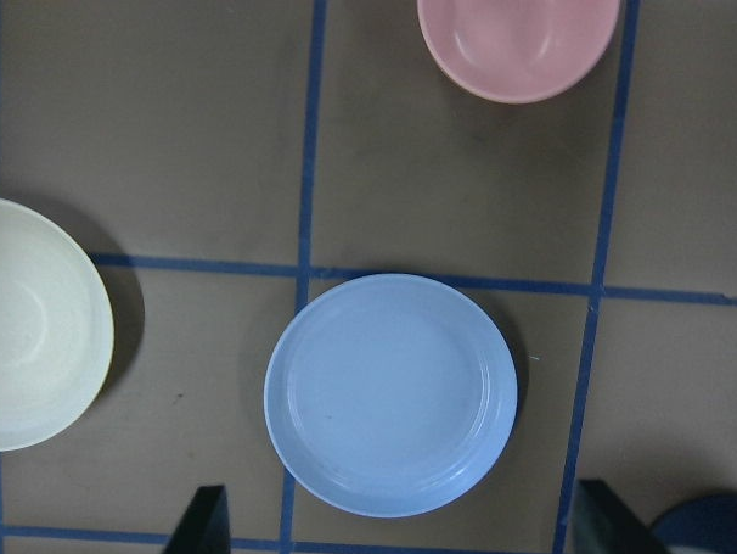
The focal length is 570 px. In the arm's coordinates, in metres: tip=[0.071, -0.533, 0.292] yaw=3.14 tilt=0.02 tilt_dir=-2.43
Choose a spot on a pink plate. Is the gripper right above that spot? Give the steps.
Pink plate: at (513, 51)
Where the gripper would land: (364, 328)
Gap right in the picture ≈ 0.117 m
Gap up in the picture ≈ 0.208 m
Picture right, in the arm's axes = (cos(yaw), sin(yaw)) = (cos(3.14), sin(3.14)) = (-1.000, 0.002)
Picture up, in the arm's axes = (-sin(yaw), cos(yaw)) = (-0.002, -1.000)
Move = gap right × picture right + gap up × picture up = 0.117 × (-1.000, 0.002) + 0.208 × (-0.002, -1.000) = (-0.117, -0.208) m
New position = tip + move = (0.071, -0.533) + (-0.117, -0.208) = (-0.046, -0.741) m
Distance to move = √((-0.117)² + (-0.208)²) = 0.239 m
Lined up (within 0.02 m)? 0.239 ≥ 0.02, so no
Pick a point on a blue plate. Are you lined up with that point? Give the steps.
Blue plate: at (392, 390)
Where the gripper would land: (364, 328)
Gap right in the picture ≈ 0.021 m
Gap up in the picture ≈ -0.054 m
Picture right, in the arm's axes = (cos(yaw), sin(yaw)) = (cos(3.14), sin(3.14)) = (-1.000, 0.002)
Picture up, in the arm's axes = (-sin(yaw), cos(yaw)) = (-0.002, -1.000)
Move = gap right × picture right + gap up × picture up = 0.021 × (-1.000, 0.002) + (-0.054) × (-0.002, -1.000) = (-0.021, 0.054) m
New position = tip + move = (0.071, -0.533) + (-0.021, 0.054) = (0.050, -0.479) m
Distance to move = √((-0.021)² + 0.054²) = 0.058 m
Lined up (within 0.02 m)? 0.058 ≥ 0.02, so no
